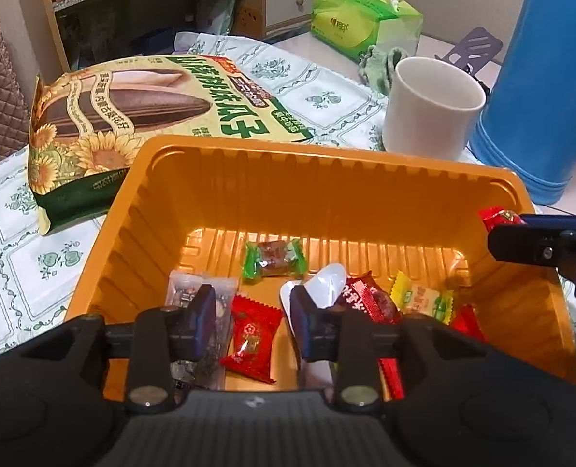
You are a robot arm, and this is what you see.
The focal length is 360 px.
**The surface at 29,333 vs the surface at 43,111: is the first one nearer the camera? (yes/no)**
yes

**Is the surface at 169,179 more remote from the camera than the surface at 237,55? (yes/no)**
no

**Would you say the surface at 195,117 or the surface at 29,52 is farther from the camera?**
the surface at 29,52

**What's the z-distance of the surface at 300,56 from the camera?**
approx. 44.8 centimetres

**Estimate the distance that separates the surface at 300,56 and the surface at 169,179.**
approx. 31.5 centimetres

